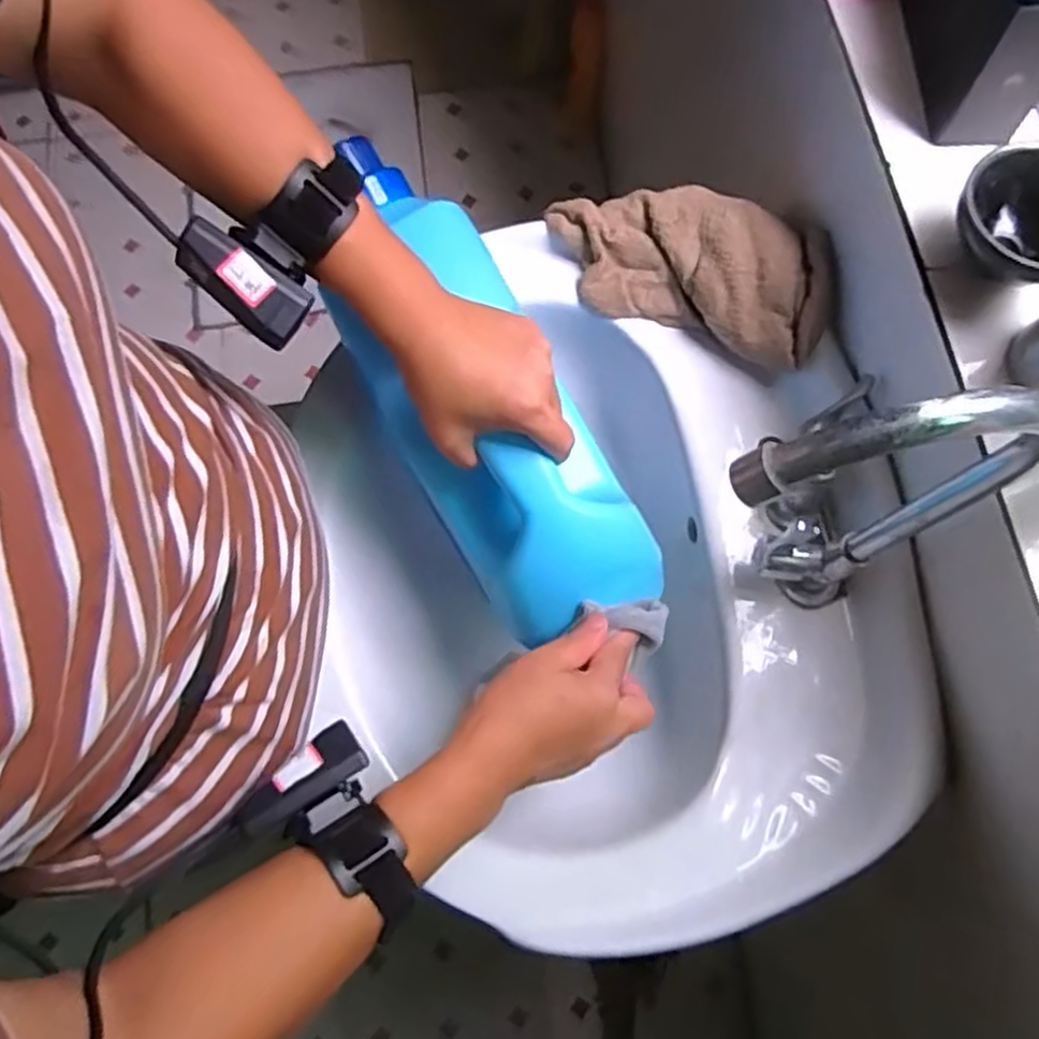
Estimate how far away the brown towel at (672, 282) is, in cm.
62.3
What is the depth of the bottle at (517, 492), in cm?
53.3
